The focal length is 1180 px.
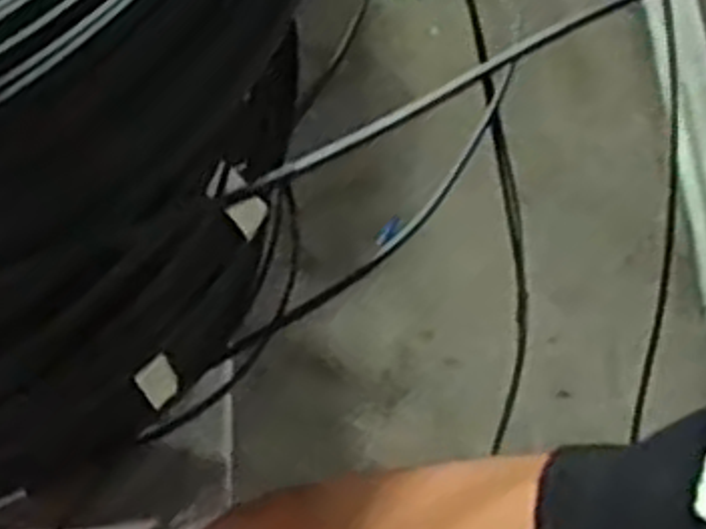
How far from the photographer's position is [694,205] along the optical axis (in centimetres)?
143.7

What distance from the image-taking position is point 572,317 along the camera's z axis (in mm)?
1460

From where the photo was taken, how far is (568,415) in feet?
4.33

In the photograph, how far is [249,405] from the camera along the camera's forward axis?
1.34m

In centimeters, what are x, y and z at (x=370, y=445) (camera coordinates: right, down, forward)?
(1.8, 19.5, 127.4)

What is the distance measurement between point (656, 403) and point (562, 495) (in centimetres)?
111.6

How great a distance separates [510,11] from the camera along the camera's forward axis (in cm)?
163.4

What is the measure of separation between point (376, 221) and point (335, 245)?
0.202ft

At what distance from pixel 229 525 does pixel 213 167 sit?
0.10 meters

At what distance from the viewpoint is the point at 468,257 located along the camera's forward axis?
130.5cm

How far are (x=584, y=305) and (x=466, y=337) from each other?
17.9 centimetres

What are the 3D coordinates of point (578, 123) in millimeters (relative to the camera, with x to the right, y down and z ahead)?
(273, -171, 1538)

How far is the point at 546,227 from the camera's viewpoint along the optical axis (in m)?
1.65

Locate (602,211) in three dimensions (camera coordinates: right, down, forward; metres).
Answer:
(0.316, -0.065, 1.599)

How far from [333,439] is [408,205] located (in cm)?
28.6

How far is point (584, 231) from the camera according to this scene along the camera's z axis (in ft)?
5.36

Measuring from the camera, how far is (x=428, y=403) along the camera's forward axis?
4.373ft
